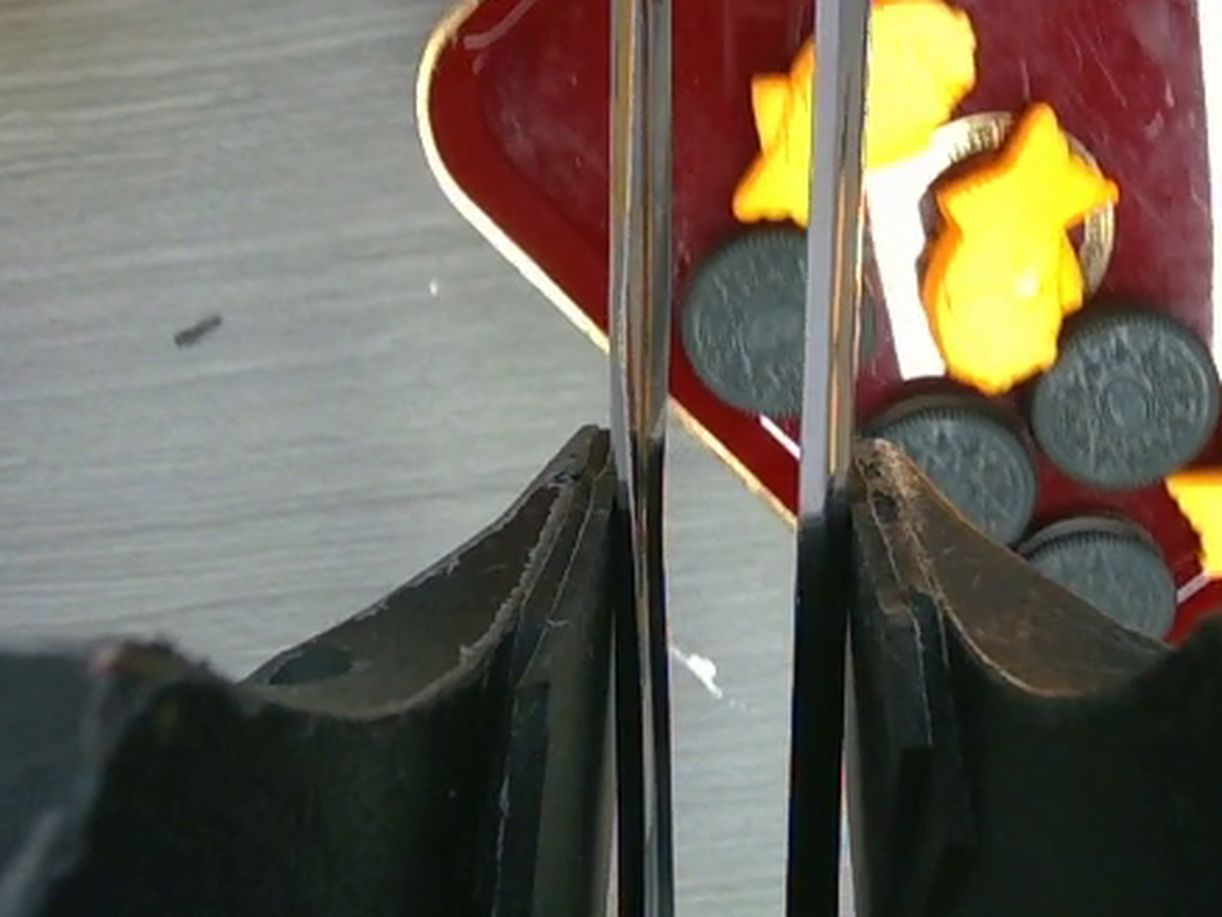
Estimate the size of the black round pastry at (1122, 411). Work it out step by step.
Actual span ≈ 4.6 cm
Edges: (1085, 486), (1170, 316)
Span in the image = √((1170 − 1085)² + (486 − 316)²) = 190 px
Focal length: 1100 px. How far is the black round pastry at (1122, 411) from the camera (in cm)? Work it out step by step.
Depth = focal length × actual span ÷ span in the image = 1100 × 4.6 ÷ 190 = 26.6 cm
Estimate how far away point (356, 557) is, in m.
0.293
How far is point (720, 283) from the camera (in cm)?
25.1
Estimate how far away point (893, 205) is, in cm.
25.5
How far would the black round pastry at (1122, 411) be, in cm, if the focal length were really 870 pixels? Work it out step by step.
Depth = focal length × actual span ÷ span in the image = 870 × 4.6 ÷ 190 = 21.1 cm
